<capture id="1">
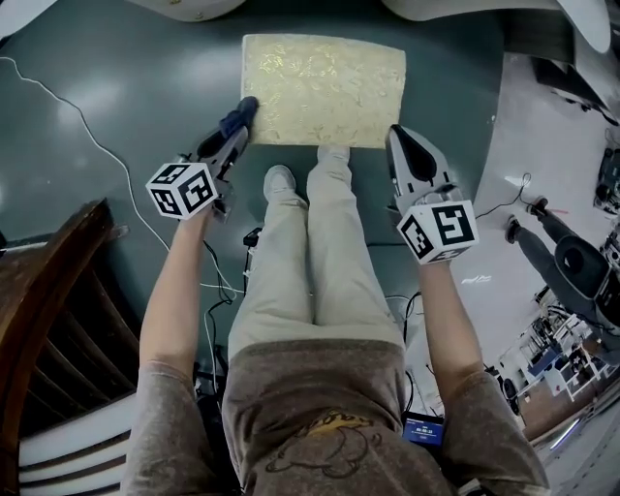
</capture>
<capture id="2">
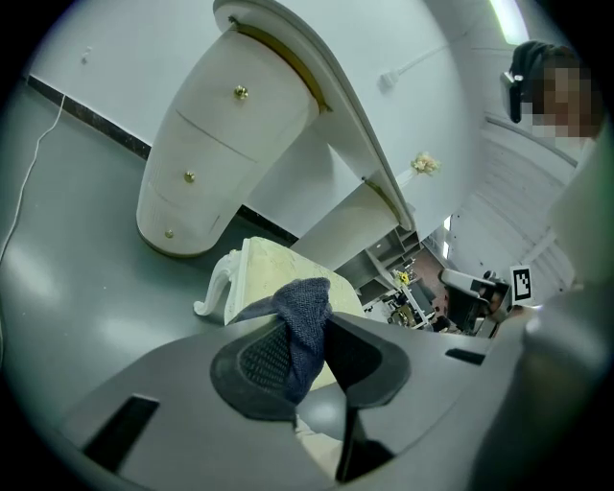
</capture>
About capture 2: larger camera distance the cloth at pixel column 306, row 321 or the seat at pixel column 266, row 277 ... the seat
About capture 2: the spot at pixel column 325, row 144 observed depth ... 77.1 cm
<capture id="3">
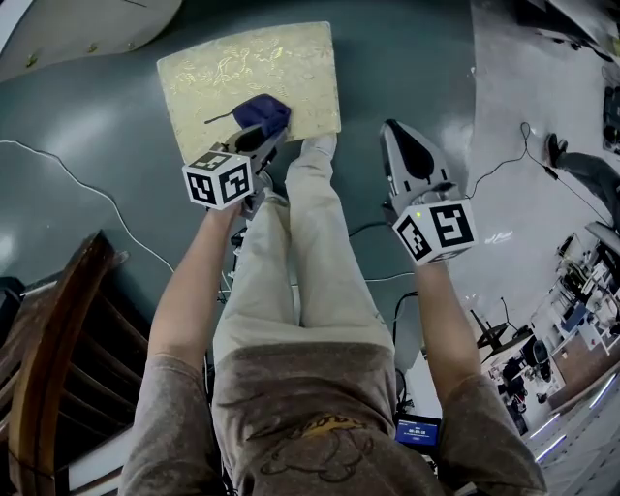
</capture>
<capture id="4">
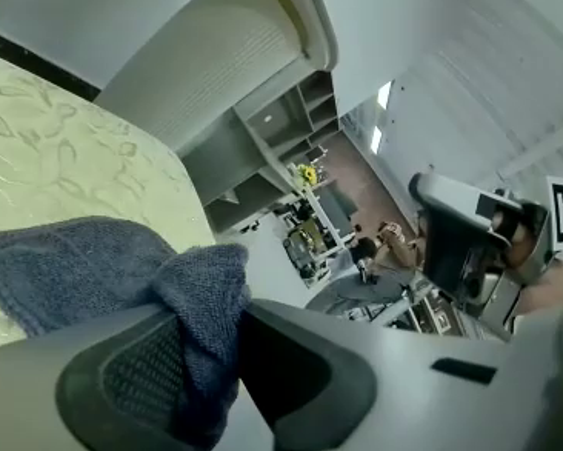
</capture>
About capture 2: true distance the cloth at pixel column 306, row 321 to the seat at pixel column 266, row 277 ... 15.2 cm
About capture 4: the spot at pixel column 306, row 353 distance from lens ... 7.6 cm
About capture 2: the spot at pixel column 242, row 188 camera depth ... 41.9 cm
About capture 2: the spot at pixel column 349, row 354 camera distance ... 7.4 cm
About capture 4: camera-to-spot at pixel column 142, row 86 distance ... 40.5 cm
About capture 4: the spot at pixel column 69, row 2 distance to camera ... 30.2 cm
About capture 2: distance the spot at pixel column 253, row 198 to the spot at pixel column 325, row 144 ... 57.2 cm
